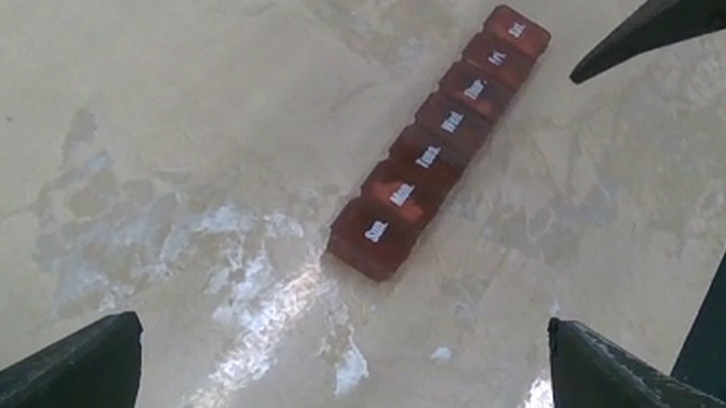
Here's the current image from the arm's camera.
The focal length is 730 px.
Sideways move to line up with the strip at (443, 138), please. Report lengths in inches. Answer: Right: 1.7 inches.
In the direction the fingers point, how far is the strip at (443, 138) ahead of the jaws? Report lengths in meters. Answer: 0.216 meters.
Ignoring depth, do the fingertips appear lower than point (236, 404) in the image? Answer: No.
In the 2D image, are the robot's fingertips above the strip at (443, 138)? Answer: No.
